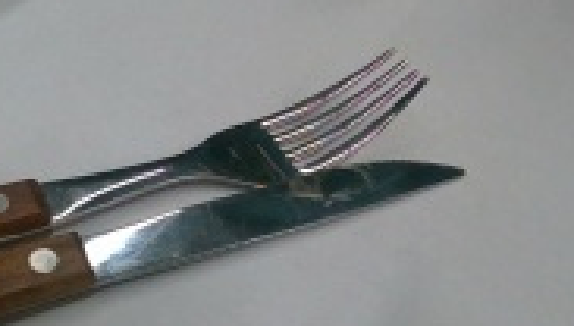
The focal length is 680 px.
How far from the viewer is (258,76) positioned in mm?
210

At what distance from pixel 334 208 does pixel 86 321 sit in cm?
6.9

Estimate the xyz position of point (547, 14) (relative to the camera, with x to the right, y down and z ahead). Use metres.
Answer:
(0.097, -0.055, 0.270)

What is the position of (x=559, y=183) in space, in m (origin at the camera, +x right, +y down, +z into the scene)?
(0.079, 0.006, 0.206)

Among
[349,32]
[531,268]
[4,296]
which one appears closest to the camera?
[4,296]

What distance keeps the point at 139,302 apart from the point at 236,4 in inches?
4.76

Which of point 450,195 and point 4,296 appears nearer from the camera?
point 4,296

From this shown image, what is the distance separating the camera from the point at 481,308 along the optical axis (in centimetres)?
16.8

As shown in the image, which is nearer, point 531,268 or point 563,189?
point 531,268

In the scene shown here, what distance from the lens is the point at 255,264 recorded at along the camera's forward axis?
162 millimetres

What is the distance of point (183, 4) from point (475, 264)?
12.4cm

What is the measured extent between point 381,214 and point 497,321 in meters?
0.04

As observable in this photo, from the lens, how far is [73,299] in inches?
5.67

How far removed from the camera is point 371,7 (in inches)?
9.81

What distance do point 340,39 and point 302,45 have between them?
15 millimetres

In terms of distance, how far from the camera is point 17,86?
0.607 ft

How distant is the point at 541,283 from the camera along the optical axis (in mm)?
178

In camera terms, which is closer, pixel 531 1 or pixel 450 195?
pixel 450 195

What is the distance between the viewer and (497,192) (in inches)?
7.77

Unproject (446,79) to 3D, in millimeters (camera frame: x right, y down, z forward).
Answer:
(51, -27, 229)

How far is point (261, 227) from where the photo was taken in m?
0.17

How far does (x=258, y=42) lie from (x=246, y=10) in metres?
0.02

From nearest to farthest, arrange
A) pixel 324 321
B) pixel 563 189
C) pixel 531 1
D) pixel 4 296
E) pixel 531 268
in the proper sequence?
pixel 4 296, pixel 324 321, pixel 531 268, pixel 563 189, pixel 531 1
